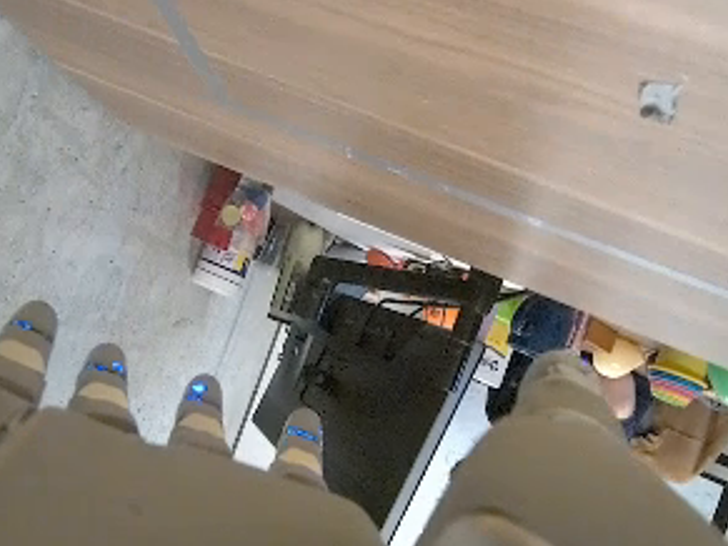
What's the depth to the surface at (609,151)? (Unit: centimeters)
35.0 cm.
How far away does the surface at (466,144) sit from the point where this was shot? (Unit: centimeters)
42.9 cm.
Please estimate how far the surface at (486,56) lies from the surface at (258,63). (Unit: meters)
0.205 m.
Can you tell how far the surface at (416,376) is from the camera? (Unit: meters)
0.985 m.
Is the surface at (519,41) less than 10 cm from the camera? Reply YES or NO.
NO.
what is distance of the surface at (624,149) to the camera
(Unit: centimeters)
33.8 cm.
